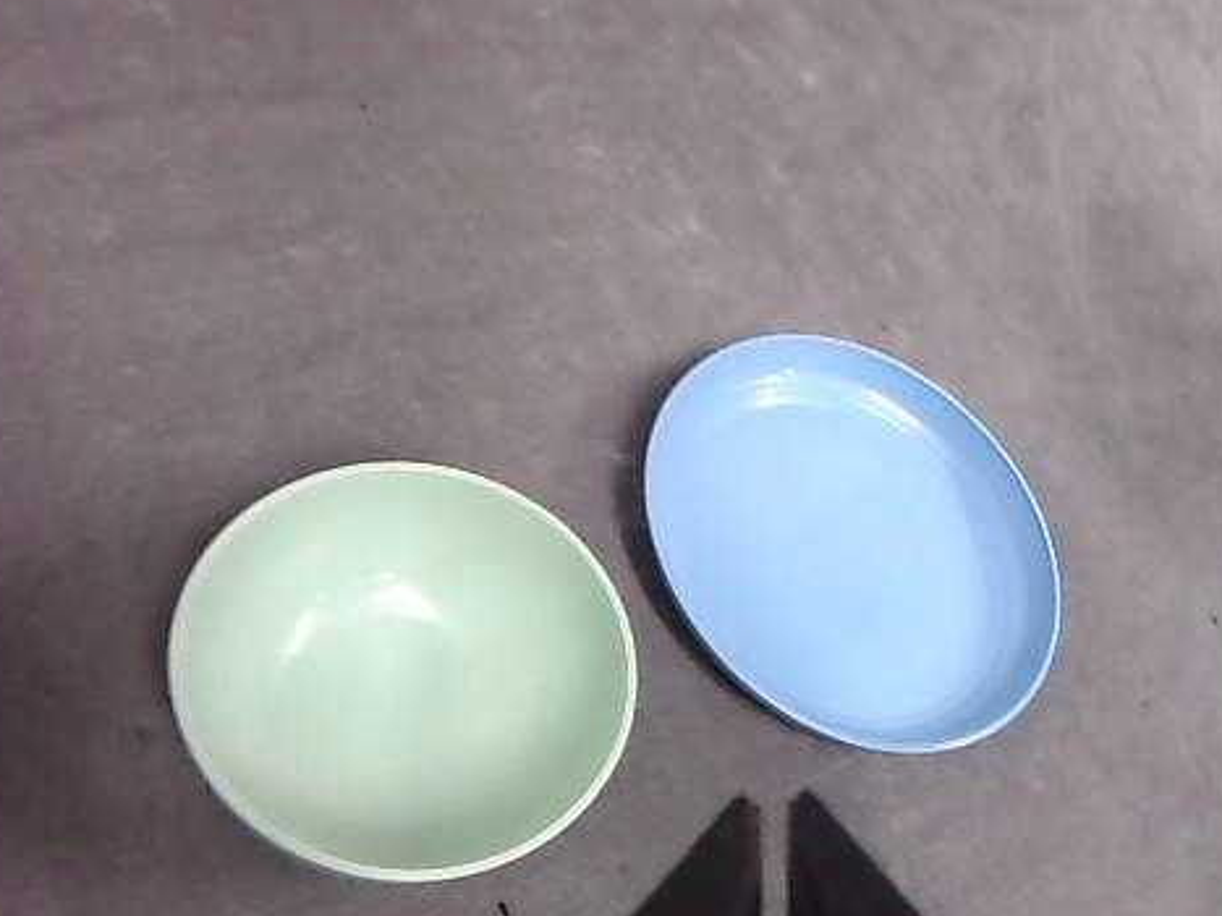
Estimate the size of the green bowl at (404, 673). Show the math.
True span: about 13.8 cm
Edges: (168, 672), (634, 672)
Apparent span = 634 - 168 = 466 px
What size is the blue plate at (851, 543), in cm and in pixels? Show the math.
True span: about 19.9 cm
Edges: (723, 349), (981, 737)
Apparent span = sqrt((981 - 723)^2 + (737 - 349)^2) = 466 px
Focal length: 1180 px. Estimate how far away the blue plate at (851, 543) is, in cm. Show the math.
Distance = focal length * true span / apparent span = 1180 * 19.9 / 466 = 50.4 cm
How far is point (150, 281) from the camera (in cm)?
44.4
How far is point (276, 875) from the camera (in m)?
0.370
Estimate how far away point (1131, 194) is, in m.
0.777
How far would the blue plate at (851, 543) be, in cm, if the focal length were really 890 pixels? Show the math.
Distance = focal length * true span / apparent span = 890 * 19.9 / 466 = 38.0 cm
